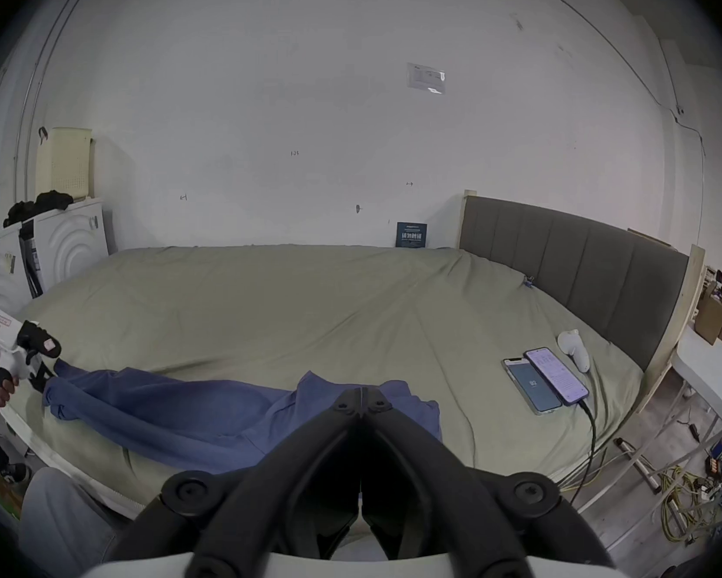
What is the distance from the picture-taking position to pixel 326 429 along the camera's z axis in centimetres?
7.5

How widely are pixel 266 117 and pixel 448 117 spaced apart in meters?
0.980

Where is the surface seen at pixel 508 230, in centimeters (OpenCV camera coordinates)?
(60.1, -23.6, 87.0)

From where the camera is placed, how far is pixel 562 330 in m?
0.502

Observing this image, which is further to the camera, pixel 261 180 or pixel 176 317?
pixel 261 180

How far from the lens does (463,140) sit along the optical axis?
1.165 meters

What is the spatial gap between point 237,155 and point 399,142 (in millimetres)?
843

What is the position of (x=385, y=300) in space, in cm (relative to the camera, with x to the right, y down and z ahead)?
(6.4, 3.1, 63.9)

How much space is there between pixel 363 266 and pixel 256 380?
607mm

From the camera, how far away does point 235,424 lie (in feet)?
0.827

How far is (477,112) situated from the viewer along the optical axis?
3.609 feet

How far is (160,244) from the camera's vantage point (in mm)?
1138

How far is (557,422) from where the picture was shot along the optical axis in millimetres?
279

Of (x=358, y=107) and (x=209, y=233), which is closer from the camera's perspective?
(x=358, y=107)

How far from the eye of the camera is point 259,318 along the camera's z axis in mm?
524

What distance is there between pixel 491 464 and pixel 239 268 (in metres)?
0.885

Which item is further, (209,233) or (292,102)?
(209,233)

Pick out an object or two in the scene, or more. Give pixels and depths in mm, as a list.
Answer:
- green bed [305, 313]: 557 mm
